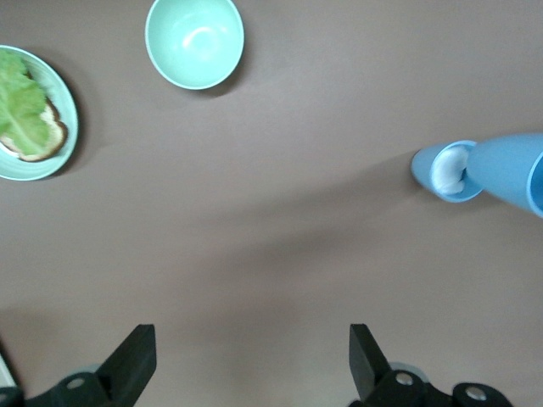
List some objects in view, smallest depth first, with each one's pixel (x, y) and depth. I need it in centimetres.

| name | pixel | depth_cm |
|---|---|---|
| blue cup | [509, 168] | 34.5 |
| blue cup | [425, 163] | 45.6 |
| turquoise bowl | [193, 44] | 48.2 |
| green lettuce leaf | [22, 101] | 48.9 |
| bread slice | [58, 130] | 51.1 |
| turquoise plate | [12, 168] | 52.9 |

